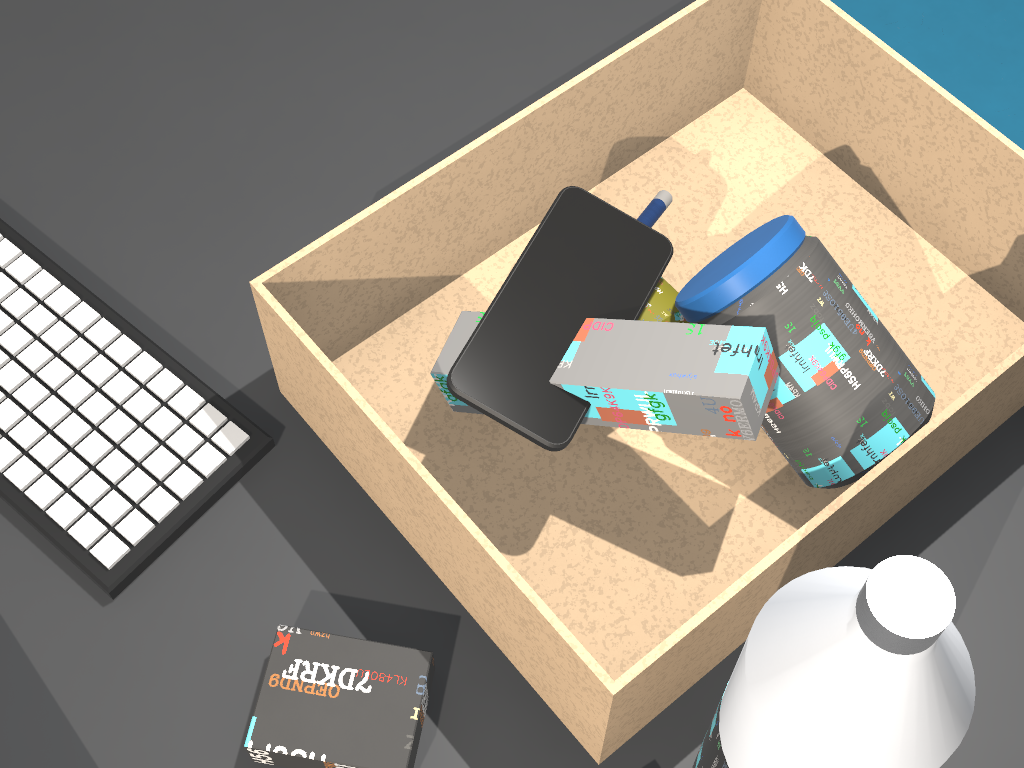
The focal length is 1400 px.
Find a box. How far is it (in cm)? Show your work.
Position in the image: (339, 702)
Edge pixels: (260, 691), (423, 720)
Apparent span = √((423 − 260)² + (720 − 691)²) = 166 px
Real span ≈ 8.8 cm
Depth = focal length × real span / apparent span = 1400 × 8.8 / 166 = 74.2 cm
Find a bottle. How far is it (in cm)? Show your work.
Position in the image: (848, 675)
Edge pixels: (737, 661), (970, 661)
Apparent span = 970 − 737 = 233 px
Real span ≈ 8.7 cm
Depth = focal length × real span / apparent span = 1400 × 8.7 / 233 = 52.3 cm
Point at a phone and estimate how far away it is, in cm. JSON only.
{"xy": [550, 311], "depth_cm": 77.7}
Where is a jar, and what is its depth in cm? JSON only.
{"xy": [818, 353], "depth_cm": 75.2}
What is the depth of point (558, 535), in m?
0.816
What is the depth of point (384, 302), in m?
0.867
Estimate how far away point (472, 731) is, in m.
0.761
